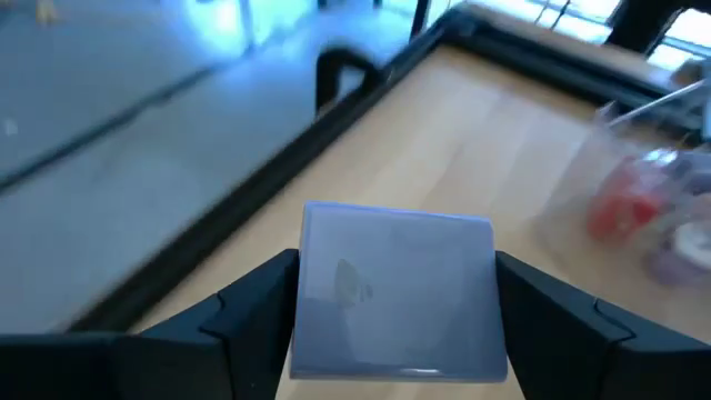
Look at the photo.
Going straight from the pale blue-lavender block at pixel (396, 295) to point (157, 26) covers two thousand three hundred forty-four millimetres.
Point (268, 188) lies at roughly two hundred sixty-three millimetres from the camera.
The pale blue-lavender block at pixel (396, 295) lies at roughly ninety-one millimetres from the camera.
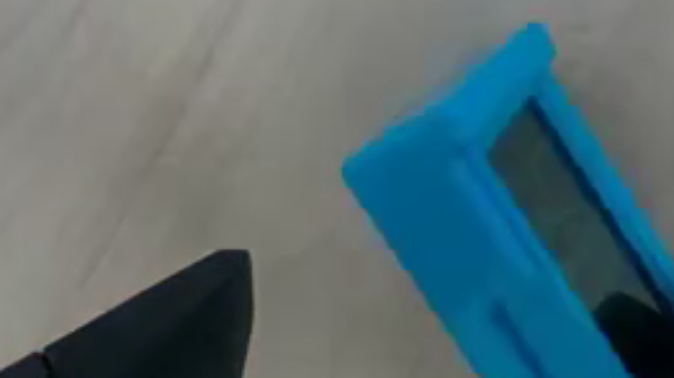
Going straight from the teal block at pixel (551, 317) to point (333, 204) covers forty-one millimetres.
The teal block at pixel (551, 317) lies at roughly eighty-five millimetres from the camera.
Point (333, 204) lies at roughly one hundred seventeen millimetres from the camera.
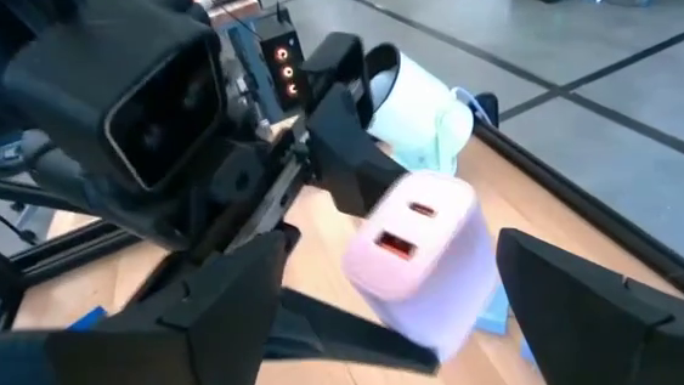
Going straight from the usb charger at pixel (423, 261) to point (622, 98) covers two thousand three hundred sixty-three millimetres.
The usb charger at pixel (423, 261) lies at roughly one hundred millimetres from the camera.
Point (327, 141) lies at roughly one hundred fifty-three millimetres from the camera.
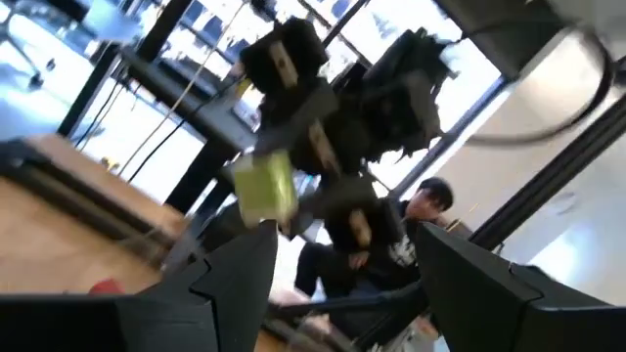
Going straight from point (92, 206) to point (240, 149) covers four hundred twelve millimetres.
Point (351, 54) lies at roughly three thousand one hundred thirteen millimetres from the camera.
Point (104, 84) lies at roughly one thousand eight hundred seventy-five millimetres from the camera.
